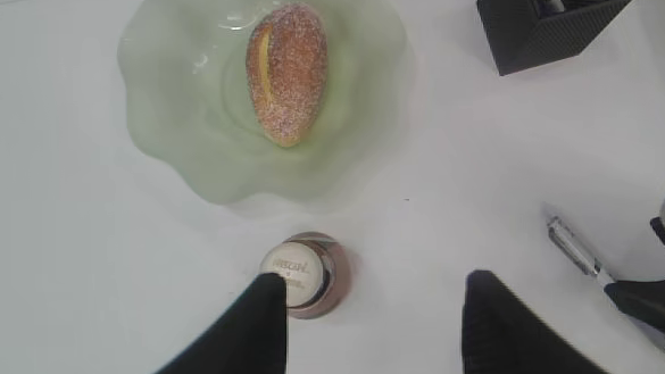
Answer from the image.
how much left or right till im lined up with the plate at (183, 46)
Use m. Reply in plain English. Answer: Just about 0.154 meters left.
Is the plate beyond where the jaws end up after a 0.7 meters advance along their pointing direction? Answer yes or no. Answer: no
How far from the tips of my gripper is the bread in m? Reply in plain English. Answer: The bread is 0.318 meters away.
